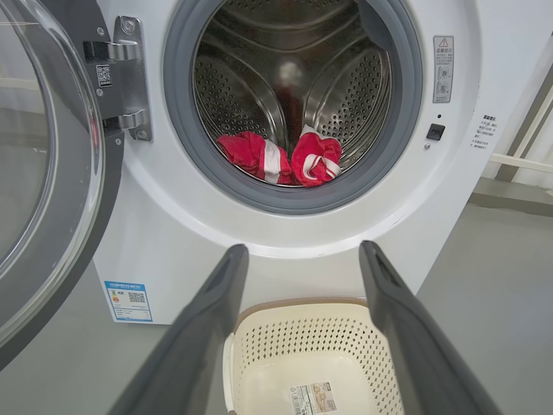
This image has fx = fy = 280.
Quick one: depth of the point at (26, 256)? Write numbers in words.
Nine inches
I'd like the distance from the camera to the point at (505, 391). Write numbers in words.
Twenty inches
Given the point at (407, 105) and the point at (251, 339), return the one closer to the camera.
The point at (407, 105)
Tell me the distance between the point at (505, 391) and the point at (264, 256). Write numbers in words.
Twenty-two inches
Order the point at (264, 256) and the point at (76, 241) by distance to the camera: which is closest?
The point at (76, 241)
Tell me the distance between the camera and the point at (210, 144). Write numbers in words.
Sixteen inches
need distance the point at (251, 339) to the point at (210, 144)
Write numbers in words.
Thirteen inches
I'd like to know the distance between the point at (26, 256) and the point at (407, 105). Write numbers in words.
Seventeen inches
